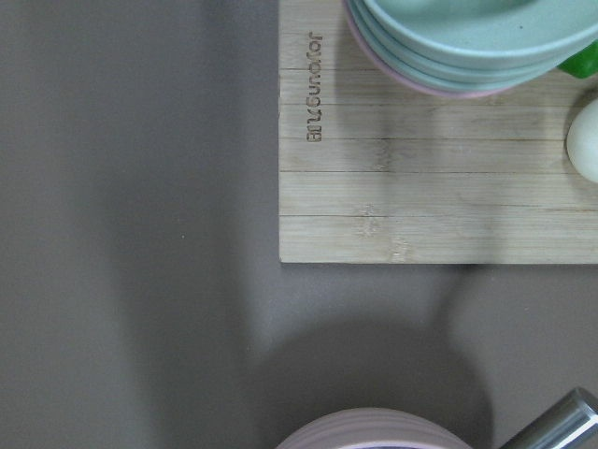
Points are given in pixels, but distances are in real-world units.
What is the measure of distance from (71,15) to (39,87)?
0.178 feet

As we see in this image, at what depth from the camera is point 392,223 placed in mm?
298

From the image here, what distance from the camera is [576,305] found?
1.040ft

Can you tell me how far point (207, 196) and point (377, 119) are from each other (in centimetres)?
13.0

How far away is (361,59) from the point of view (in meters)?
0.284

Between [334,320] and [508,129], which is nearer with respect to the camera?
[508,129]

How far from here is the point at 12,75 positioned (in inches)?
11.82

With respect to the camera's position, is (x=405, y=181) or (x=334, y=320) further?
(x=334, y=320)

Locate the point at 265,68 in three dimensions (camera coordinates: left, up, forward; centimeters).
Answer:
(2.4, 10.6, 29.7)

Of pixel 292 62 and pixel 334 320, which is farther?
pixel 334 320

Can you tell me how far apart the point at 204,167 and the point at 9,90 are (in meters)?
0.146

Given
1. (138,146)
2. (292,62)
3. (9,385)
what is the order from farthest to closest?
(9,385), (138,146), (292,62)

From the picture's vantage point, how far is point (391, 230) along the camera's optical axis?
29.9cm

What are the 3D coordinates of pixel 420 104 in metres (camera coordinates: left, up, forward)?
(-0.080, 0.079, 0.288)

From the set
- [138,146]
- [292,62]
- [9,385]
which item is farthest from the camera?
[9,385]

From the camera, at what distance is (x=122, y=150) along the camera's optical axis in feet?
1.003

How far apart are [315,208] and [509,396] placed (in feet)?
0.680

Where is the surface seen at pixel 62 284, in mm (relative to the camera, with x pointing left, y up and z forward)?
(176, -46, 319)

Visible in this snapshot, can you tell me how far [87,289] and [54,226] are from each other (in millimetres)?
51

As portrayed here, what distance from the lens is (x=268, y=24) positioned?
29.4 cm

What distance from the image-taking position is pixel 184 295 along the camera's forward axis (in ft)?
1.047

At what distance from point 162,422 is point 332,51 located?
298 mm

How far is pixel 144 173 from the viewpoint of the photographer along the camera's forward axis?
308mm
